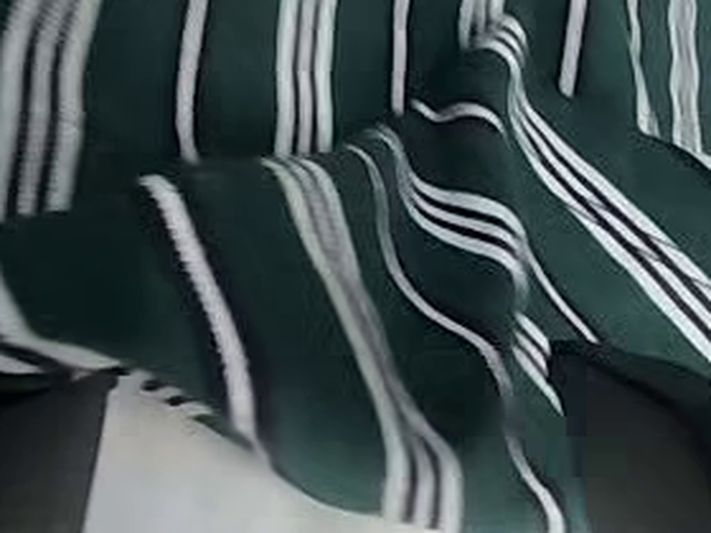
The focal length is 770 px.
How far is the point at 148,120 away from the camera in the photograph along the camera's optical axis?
0.12 metres

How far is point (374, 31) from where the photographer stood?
15.0cm

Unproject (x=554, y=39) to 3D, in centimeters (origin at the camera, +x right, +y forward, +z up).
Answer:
(4.4, 18.2, 5.0)

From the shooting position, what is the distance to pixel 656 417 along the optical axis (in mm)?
74

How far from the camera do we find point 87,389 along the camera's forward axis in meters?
0.08

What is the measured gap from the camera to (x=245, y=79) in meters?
0.13

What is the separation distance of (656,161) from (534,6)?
0.145ft

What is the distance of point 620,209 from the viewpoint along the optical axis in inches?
6.67

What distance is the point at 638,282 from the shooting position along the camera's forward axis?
0.536 ft

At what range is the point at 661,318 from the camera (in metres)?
0.16

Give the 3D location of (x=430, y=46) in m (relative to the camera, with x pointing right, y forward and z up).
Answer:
(0.014, 0.158, 0.042)

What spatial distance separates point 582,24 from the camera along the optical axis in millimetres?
192

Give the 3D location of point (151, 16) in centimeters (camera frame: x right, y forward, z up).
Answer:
(-3.2, 12.3, 3.9)
